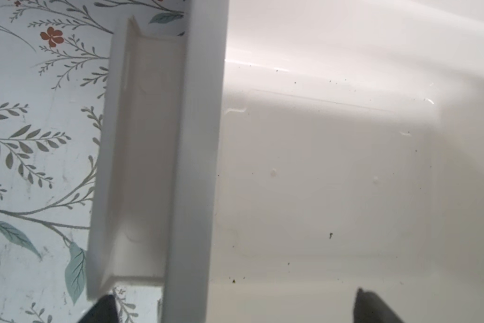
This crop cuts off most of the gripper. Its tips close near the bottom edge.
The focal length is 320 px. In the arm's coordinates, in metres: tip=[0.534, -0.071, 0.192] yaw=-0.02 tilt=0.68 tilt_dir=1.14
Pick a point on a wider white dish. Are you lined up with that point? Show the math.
Wider white dish: at (434, 80)
Spot straight below the gripper: (168, 230)
Error right in the image ≈ 0.251 m
Error up in the image ≈ 0.126 m
Image right, in the arm's axes = (cos(yaw), sin(yaw)) = (cos(-0.02), sin(-0.02)) = (1.000, -0.020)
Image up, in the arm's axes = (-sin(yaw), cos(yaw)) = (0.020, 1.000)
Move = error right · image right + error up · image up = 0.251 · (1.000, -0.020) + 0.126 · (0.020, 1.000) = (0.254, 0.121) m
Target = tip + move = (0.534, -0.071) + (0.254, 0.121) = (0.788, 0.050) m
Distance to move = √(0.254² + 0.121²) = 0.281 m
Lined up (within 0.02 m)? 0.281 ≥ 0.02, so no
